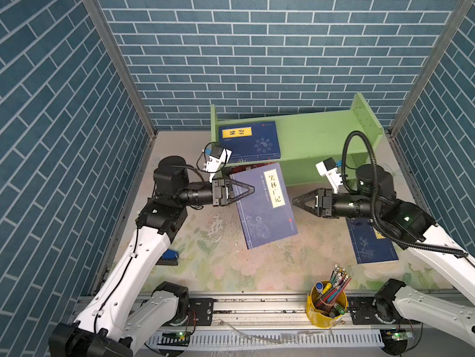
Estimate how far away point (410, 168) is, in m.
1.17
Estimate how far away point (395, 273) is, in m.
0.83
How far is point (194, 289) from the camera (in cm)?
79.7
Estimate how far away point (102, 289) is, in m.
0.43
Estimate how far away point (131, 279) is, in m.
0.44
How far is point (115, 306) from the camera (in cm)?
40.9
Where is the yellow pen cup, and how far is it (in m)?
(326, 302), 0.690 m
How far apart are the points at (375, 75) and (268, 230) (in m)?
0.80
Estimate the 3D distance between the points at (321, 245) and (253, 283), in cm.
26.7
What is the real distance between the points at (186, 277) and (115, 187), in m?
0.45
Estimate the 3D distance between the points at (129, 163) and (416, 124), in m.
1.26
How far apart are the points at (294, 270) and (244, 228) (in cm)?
32.8
